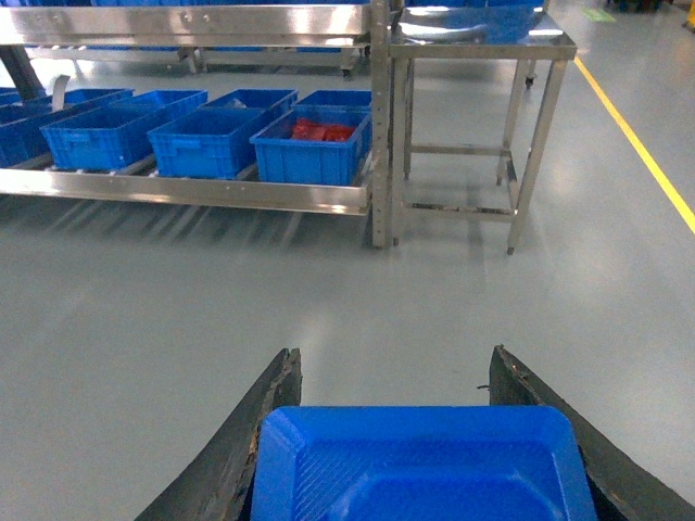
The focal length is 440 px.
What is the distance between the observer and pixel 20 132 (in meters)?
1.715

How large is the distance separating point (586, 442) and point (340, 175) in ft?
4.810

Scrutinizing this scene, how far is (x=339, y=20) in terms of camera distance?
1.181 m

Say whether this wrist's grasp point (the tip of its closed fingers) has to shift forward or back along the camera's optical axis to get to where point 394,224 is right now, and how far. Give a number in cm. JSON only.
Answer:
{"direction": "forward", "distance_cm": 166.8}

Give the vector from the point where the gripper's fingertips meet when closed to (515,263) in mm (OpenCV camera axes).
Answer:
(618, -48, 1647)

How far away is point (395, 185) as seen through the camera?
5.280ft

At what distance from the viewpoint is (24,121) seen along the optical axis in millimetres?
1717

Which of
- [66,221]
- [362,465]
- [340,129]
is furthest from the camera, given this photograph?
[66,221]

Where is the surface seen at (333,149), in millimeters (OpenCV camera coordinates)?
(-77, -393, 1432)

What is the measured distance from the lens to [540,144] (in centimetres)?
145.5

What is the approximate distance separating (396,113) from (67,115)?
1455 mm

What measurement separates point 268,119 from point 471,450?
75.37 inches

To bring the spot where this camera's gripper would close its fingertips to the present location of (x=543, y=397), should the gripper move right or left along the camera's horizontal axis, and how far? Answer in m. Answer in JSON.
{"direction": "right", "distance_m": 0.022}

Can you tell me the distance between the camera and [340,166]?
1467 millimetres

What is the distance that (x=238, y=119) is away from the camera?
1880 millimetres

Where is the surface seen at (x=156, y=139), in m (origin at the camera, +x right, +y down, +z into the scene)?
(-0.711, -0.462, 1.551)

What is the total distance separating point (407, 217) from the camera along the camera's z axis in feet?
6.647

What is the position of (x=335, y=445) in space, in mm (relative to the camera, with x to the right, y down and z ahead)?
(-3, 26, 64)

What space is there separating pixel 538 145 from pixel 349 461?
1582mm

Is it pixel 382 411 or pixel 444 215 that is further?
pixel 444 215

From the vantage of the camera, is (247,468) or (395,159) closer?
(247,468)

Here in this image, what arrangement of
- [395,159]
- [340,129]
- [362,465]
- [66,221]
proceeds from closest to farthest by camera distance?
[362,465], [395,159], [340,129], [66,221]

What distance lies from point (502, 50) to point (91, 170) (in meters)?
1.537

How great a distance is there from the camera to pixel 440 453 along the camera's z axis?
0.206 ft

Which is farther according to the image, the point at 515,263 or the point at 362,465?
the point at 515,263

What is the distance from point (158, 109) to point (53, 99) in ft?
1.622

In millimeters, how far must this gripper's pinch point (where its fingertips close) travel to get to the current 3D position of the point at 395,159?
1496
